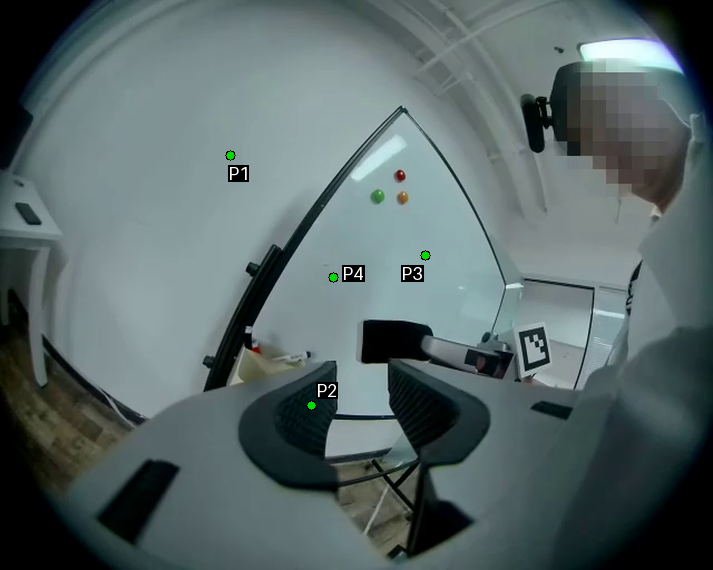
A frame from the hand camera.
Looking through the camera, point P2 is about 2.5 in away.
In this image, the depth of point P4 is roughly 13.3 in.
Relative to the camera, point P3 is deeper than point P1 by 9.8 in.
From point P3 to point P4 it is 11.1 in.
